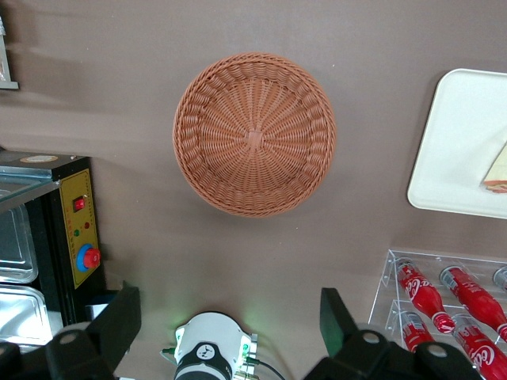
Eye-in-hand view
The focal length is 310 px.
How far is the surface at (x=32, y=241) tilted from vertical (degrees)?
66
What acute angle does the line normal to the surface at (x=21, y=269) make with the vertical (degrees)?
17
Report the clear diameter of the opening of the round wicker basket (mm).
276
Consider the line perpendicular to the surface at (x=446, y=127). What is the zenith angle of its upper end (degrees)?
0
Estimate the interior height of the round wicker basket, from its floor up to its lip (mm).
44
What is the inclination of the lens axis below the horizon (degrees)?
72
